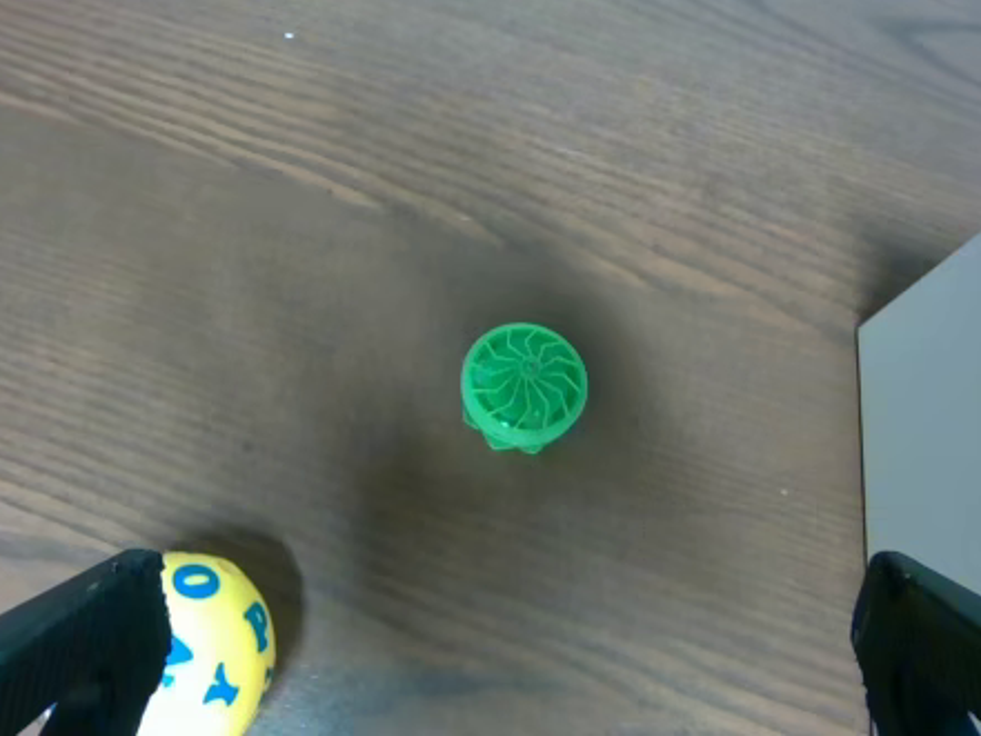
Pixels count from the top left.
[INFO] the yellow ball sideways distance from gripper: Left by 8.1 centimeters
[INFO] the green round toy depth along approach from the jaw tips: 18.8 centimeters
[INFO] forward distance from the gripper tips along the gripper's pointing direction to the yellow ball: 7.0 centimeters
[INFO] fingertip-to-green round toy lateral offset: Right by 0.9 centimeters
